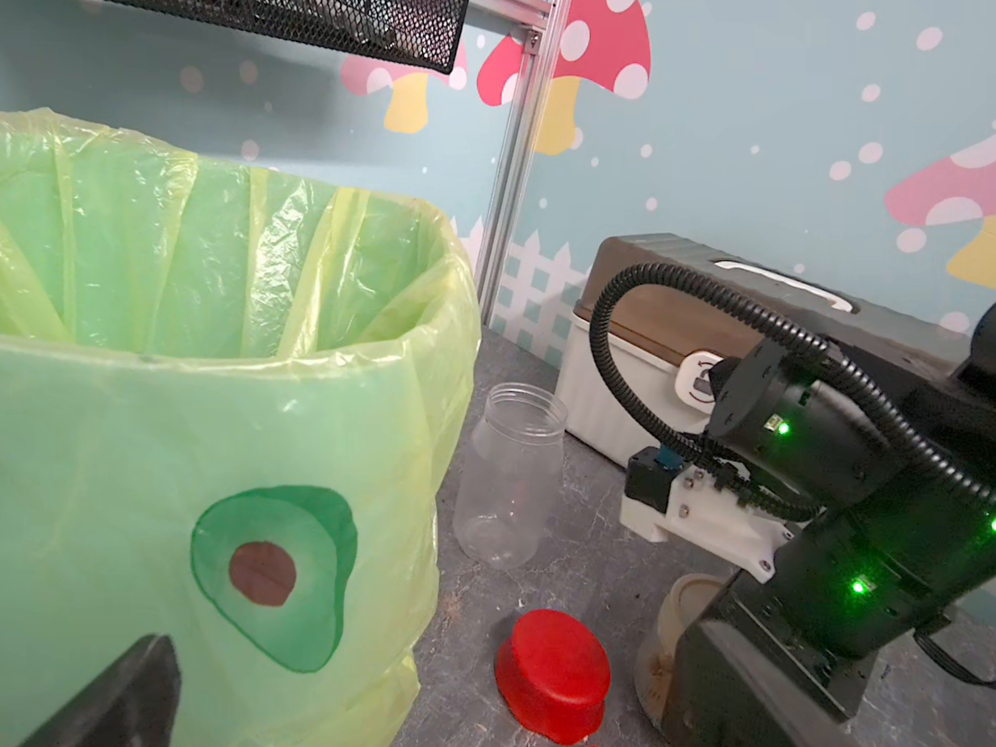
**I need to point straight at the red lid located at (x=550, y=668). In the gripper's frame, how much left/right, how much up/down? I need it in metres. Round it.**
The sideways and vertical offset from the gripper's axis to the red lid located at (x=550, y=668) is 0.08 metres right and 0.22 metres down.

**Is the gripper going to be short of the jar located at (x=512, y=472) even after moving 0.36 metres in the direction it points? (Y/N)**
N.

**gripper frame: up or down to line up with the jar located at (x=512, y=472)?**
In gripper coordinates, the vertical direction toward the jar located at (x=512, y=472) is down.

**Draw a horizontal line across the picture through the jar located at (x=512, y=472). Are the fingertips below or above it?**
In the picture, the fingertips are below the jar located at (x=512, y=472).

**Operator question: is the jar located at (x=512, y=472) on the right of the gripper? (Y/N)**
Y.

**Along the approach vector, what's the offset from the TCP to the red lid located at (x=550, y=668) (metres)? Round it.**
The red lid located at (x=550, y=668) is 0.16 metres ahead.

